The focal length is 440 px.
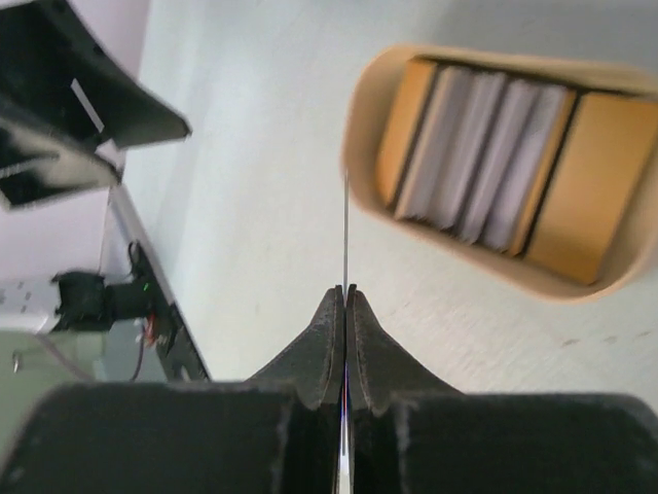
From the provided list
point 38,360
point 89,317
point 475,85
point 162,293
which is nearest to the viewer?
point 475,85

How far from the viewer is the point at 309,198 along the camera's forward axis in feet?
1.307

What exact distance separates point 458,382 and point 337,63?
260 mm

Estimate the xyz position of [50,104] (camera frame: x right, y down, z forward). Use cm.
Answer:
(-17.7, -9.1, 29.0)

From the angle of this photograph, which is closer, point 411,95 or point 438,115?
point 438,115

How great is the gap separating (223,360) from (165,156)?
1.043ft

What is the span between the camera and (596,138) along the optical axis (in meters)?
0.200

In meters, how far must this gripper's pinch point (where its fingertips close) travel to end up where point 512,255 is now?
0.126

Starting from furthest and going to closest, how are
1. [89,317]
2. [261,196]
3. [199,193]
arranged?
[89,317], [199,193], [261,196]

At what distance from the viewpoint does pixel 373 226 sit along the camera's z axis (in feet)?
1.109

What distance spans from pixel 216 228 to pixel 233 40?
21.5 centimetres

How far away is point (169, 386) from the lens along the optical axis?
0.034 metres

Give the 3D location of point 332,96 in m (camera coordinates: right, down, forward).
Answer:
(0.003, -0.124, 0.366)

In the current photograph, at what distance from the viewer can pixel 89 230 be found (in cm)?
96.1

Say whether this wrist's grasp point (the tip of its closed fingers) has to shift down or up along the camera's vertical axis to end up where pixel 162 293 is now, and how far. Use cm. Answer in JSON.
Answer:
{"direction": "down", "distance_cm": 5.6}

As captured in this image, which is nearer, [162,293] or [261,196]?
[261,196]

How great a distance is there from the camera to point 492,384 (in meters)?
0.267

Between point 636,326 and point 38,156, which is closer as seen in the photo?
point 636,326

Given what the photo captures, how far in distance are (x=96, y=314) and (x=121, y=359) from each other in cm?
32.4

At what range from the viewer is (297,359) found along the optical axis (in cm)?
8.8

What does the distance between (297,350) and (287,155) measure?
1.141ft

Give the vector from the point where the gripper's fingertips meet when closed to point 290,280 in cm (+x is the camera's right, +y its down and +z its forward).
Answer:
(-4.2, 1.5, 28.2)

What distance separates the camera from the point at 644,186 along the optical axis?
0.190m

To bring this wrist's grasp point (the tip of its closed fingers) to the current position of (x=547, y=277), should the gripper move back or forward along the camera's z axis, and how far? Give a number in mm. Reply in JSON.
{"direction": "forward", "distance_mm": 65}

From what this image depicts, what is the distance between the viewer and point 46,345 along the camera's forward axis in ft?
3.217

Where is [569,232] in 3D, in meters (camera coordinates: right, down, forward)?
(0.119, -0.007, 0.213)

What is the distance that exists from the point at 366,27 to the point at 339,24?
3.3cm
